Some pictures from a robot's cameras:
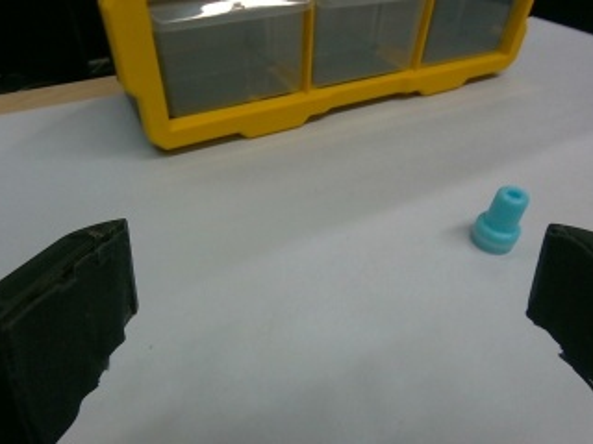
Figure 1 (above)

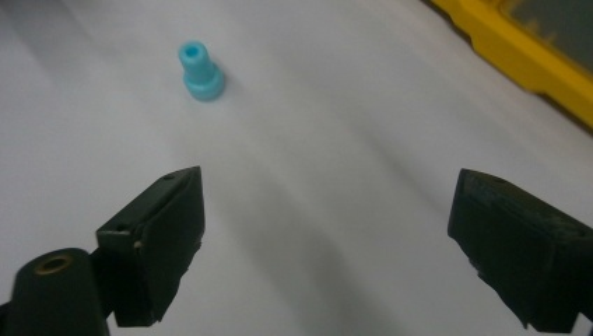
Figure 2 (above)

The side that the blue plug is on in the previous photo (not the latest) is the right.
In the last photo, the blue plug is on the left.
